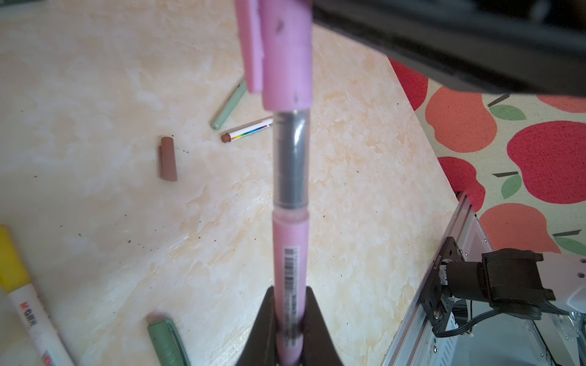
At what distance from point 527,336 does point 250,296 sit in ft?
2.721

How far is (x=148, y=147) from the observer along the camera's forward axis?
0.659 ft

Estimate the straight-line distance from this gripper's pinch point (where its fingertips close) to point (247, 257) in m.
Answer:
0.139

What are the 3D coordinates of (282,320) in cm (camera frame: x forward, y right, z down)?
(6.9, -0.2, 4.5)

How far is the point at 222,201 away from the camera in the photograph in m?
0.225

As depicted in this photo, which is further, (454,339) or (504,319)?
(504,319)

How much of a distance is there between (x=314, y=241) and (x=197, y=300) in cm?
14.9

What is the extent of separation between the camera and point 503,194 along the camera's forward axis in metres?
0.545

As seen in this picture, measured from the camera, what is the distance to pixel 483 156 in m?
0.545

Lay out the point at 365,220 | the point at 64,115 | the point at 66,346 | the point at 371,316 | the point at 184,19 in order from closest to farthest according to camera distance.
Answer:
the point at 66,346 < the point at 64,115 < the point at 184,19 < the point at 371,316 < the point at 365,220

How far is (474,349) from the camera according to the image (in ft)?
1.336

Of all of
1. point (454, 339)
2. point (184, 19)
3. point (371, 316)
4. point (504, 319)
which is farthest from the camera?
point (504, 319)

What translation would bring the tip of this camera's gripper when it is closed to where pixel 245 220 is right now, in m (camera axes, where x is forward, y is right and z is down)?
(0.139, -0.048, -0.007)

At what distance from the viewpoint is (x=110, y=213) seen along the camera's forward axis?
0.568ft

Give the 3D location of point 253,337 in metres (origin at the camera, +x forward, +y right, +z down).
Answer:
(0.065, -0.011, 0.047)

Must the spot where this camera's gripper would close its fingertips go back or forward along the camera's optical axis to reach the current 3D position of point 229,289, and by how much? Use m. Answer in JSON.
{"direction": "forward", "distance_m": 0.111}

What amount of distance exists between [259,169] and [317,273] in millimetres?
146

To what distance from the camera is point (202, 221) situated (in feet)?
0.686

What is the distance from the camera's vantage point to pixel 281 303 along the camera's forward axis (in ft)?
0.221

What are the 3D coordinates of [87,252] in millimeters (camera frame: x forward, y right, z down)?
(160, -157, 53)

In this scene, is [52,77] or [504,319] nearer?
[52,77]

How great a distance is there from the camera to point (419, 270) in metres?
0.383

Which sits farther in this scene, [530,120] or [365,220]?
[530,120]

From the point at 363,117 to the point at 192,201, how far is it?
35.8 cm

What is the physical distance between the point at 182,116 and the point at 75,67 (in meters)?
0.093

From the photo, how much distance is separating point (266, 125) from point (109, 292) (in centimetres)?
21.8

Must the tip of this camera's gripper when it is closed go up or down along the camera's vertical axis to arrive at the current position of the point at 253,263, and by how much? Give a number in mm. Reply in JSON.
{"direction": "down", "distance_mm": 36}
